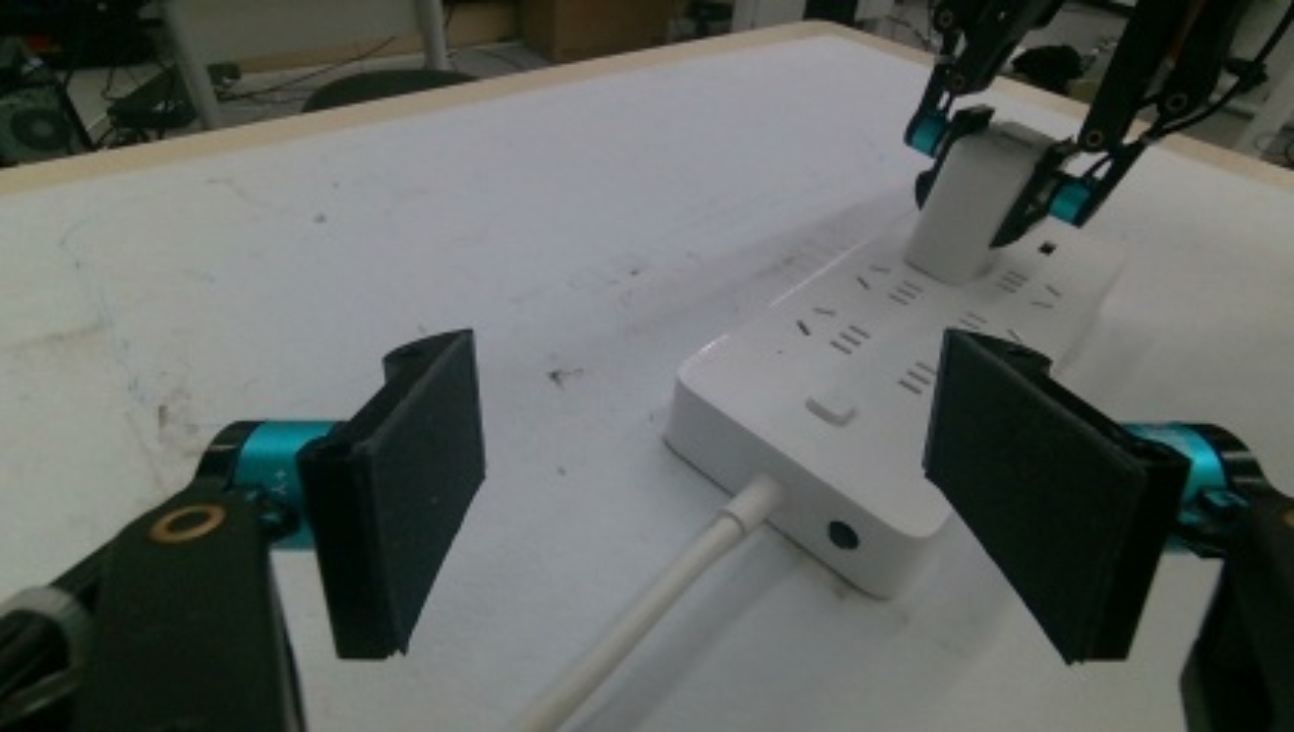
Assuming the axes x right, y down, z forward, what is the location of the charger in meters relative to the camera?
(0.118, -0.058, 0.243)
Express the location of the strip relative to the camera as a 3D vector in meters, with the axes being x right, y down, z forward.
(0.065, 0.004, 0.209)
